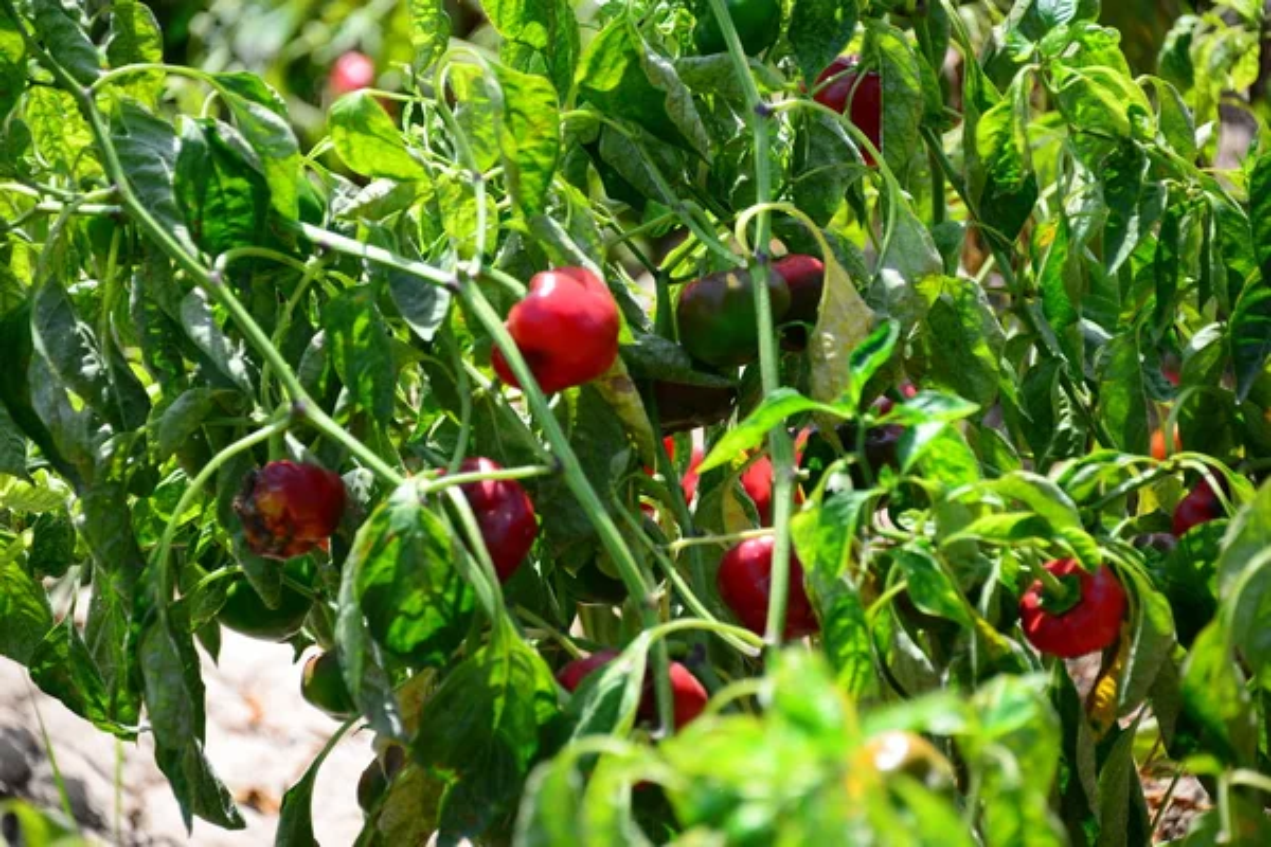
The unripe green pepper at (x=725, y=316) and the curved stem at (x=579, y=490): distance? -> 12 centimeters
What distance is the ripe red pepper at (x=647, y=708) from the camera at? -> 99 centimeters
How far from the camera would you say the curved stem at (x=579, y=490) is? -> 99 centimeters
